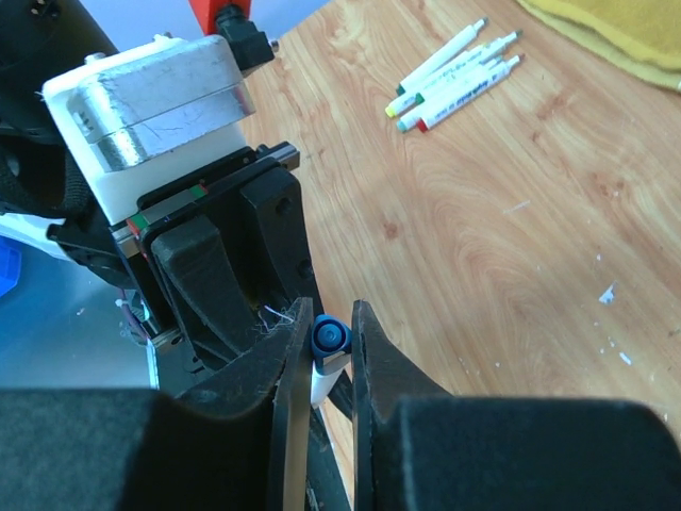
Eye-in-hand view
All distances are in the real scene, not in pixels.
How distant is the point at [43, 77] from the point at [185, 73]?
93 mm
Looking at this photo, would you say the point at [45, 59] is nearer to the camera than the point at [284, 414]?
no
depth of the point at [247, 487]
59 mm
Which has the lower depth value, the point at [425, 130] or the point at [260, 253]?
the point at [260, 253]
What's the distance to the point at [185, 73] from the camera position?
120 mm
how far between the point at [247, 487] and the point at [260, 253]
132 mm
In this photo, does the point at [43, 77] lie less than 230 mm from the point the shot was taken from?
yes
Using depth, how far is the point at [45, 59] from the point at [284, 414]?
170 mm
